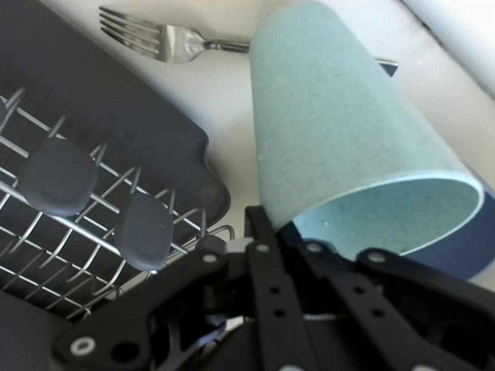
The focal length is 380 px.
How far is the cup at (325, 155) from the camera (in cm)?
14.5
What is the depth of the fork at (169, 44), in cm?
25.0
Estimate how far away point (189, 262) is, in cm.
11.7
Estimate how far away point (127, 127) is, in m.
0.299
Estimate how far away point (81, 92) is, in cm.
28.4
